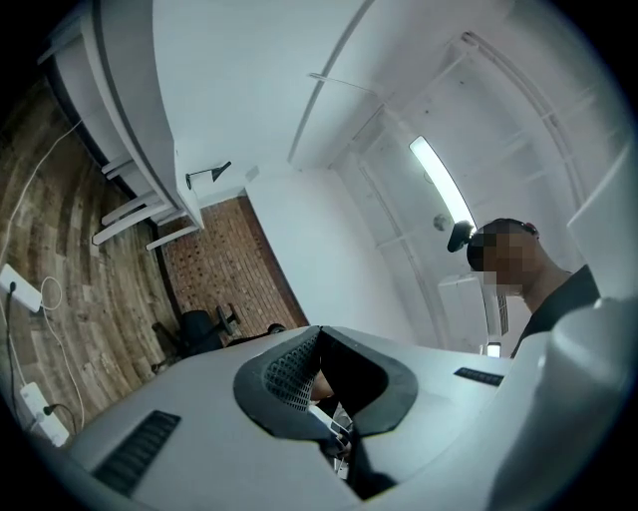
1. Is the spot at (416, 256) farther from the camera than the desk lamp at (216, 173), or is it the other way around?
(A) the spot at (416, 256) (B) the desk lamp at (216, 173)
(A) the spot at (416, 256)
2. Is the spot at (326, 126) farther from the camera than the spot at (314, 189), or is it the other way around?
(A) the spot at (314, 189) (B) the spot at (326, 126)
(A) the spot at (314, 189)
3. Is the spot at (222, 338) farther from the camera than the spot at (439, 309), or is it the other way around?
(A) the spot at (222, 338) (B) the spot at (439, 309)
(B) the spot at (439, 309)
4. Is the spot at (263, 160) farther from the camera than the spot at (350, 215), or is it the other way around?
(A) the spot at (350, 215) (B) the spot at (263, 160)
(A) the spot at (350, 215)
